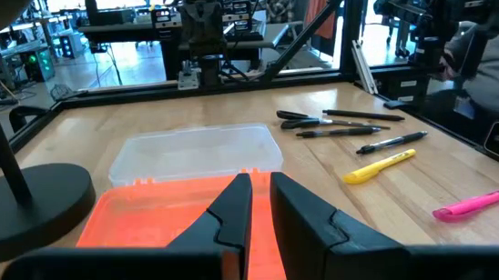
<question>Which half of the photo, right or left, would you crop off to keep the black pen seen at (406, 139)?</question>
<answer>left</answer>
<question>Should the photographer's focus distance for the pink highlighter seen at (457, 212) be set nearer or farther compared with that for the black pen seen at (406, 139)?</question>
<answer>nearer</answer>
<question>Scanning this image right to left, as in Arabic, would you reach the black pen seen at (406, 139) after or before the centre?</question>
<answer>before</answer>
